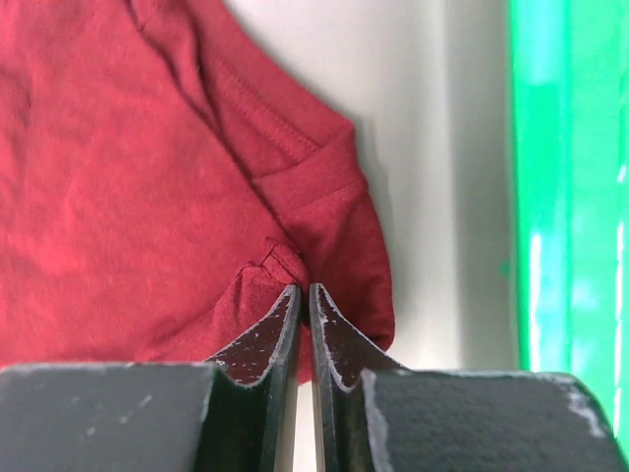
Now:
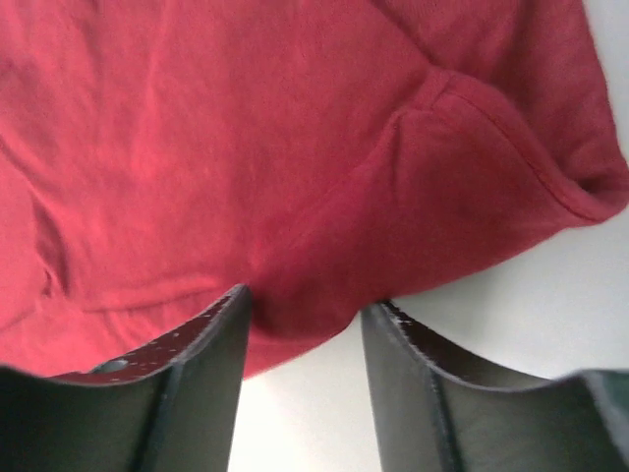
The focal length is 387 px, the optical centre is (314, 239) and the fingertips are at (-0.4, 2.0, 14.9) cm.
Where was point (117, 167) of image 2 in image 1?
[27, 255]
